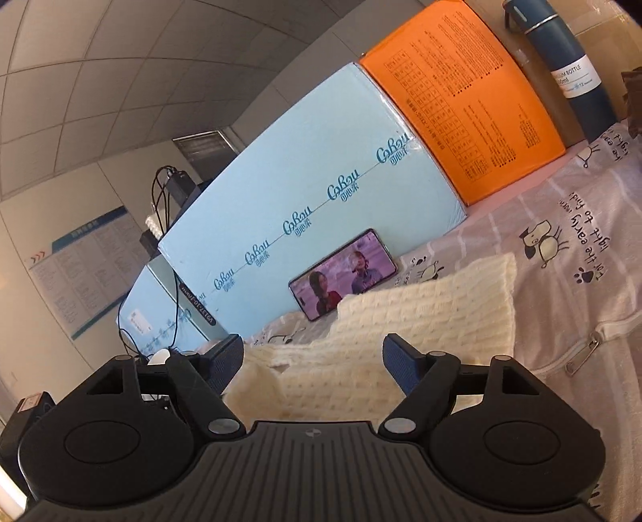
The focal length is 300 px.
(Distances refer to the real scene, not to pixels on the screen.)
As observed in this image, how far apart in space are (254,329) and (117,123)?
2.80 m

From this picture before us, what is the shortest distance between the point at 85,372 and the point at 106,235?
1224 millimetres

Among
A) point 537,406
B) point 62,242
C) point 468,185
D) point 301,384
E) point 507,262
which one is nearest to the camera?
point 537,406

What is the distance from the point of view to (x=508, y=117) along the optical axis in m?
0.32

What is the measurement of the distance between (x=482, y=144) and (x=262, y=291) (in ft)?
1.40

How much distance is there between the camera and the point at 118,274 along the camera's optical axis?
7.103ft

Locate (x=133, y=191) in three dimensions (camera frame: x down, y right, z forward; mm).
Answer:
(-764, -1824, 2616)

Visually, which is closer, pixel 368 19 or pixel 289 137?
pixel 289 137

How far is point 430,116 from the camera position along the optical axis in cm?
38.4

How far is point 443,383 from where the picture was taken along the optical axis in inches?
2.81

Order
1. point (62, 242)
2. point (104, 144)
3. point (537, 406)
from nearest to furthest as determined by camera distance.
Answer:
point (537, 406), point (62, 242), point (104, 144)

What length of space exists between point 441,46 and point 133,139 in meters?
3.35

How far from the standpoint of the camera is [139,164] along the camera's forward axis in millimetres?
2796

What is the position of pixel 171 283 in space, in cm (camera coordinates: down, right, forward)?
(3.7, -30.2, 59.3)

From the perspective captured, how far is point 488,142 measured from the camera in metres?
0.36

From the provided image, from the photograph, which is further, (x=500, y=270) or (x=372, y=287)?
(x=372, y=287)

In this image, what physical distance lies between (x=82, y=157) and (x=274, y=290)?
2891 millimetres

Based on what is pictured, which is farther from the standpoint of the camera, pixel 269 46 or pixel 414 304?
pixel 269 46

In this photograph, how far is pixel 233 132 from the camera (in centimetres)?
420.6

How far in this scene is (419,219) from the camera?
40.3cm

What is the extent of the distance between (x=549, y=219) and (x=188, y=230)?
51.5 centimetres

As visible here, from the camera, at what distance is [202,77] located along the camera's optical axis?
256.8 cm

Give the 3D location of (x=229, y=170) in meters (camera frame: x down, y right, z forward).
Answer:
(-0.150, -0.128, 0.438)
